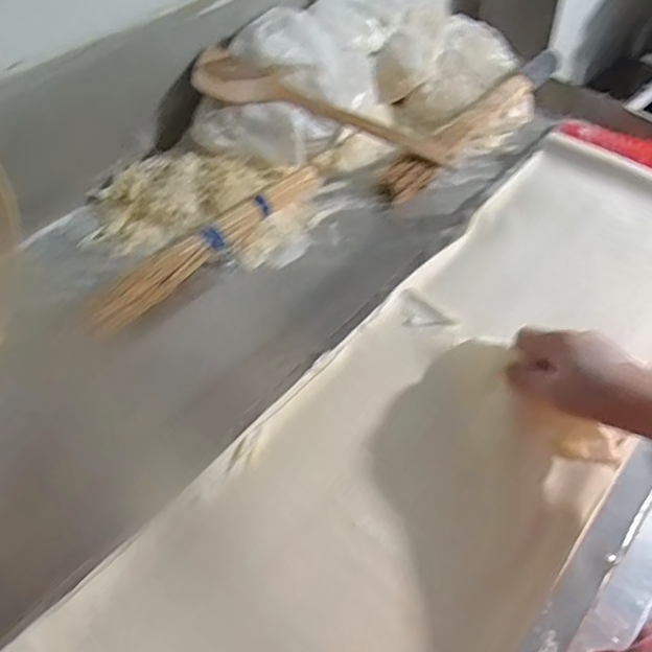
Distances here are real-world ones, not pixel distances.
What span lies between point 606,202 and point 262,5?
561 mm

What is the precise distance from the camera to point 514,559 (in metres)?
0.44

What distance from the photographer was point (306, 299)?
0.73m

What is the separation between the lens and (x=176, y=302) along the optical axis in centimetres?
74.6

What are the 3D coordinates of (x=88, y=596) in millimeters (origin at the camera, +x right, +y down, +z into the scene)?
(-165, 188, 411)

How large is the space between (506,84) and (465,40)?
0.11 m

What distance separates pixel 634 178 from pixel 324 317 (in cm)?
40.3

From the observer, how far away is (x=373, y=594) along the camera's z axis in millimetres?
411

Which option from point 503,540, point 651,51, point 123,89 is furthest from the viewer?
point 651,51

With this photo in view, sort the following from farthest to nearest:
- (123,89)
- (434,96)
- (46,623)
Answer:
1. (434,96)
2. (123,89)
3. (46,623)

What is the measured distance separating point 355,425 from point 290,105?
508mm

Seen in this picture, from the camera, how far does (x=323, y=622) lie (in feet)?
1.32

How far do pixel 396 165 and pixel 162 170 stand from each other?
32.8 cm

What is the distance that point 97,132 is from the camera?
821 mm

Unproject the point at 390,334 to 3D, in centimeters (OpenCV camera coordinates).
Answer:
(6.0, 0.8, 54.9)

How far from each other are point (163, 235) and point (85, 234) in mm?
109

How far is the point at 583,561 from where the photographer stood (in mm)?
531

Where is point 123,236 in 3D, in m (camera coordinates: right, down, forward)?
(-0.269, -0.119, 0.787)

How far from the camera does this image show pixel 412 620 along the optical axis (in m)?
0.40

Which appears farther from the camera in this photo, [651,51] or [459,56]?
[651,51]

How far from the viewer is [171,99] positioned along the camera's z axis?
0.81 m

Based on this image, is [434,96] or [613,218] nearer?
[613,218]

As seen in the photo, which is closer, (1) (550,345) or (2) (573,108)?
(1) (550,345)
